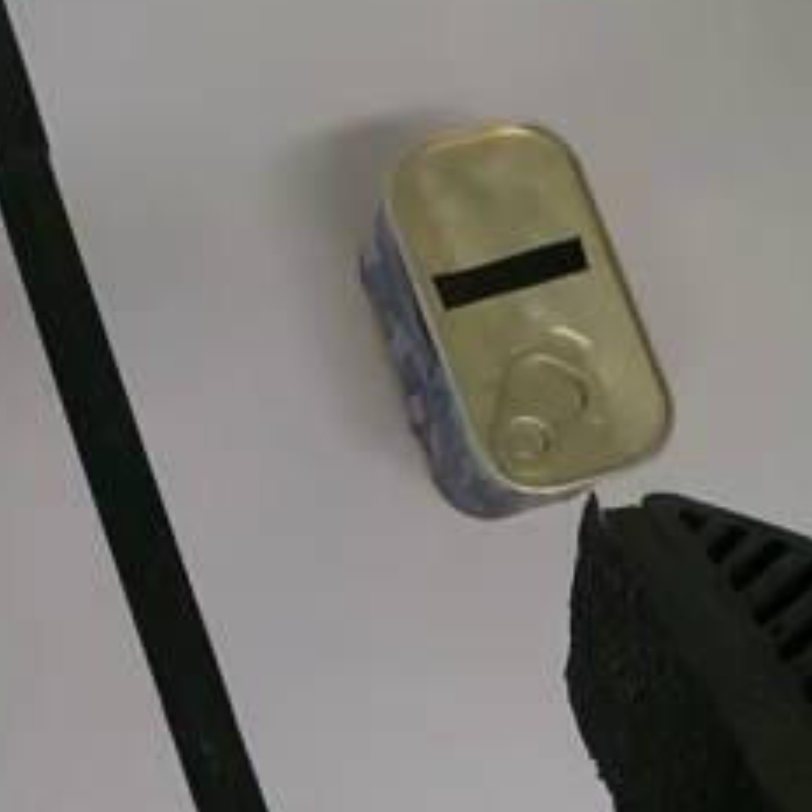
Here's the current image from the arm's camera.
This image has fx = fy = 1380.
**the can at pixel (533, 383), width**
6.5 cm

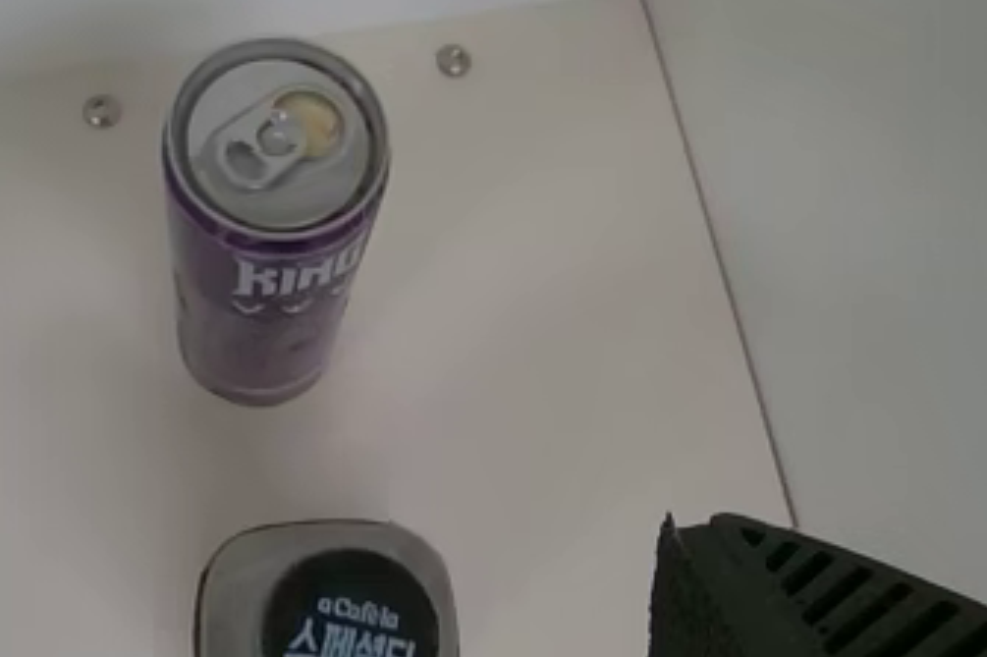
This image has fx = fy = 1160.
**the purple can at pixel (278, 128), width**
5.1 cm

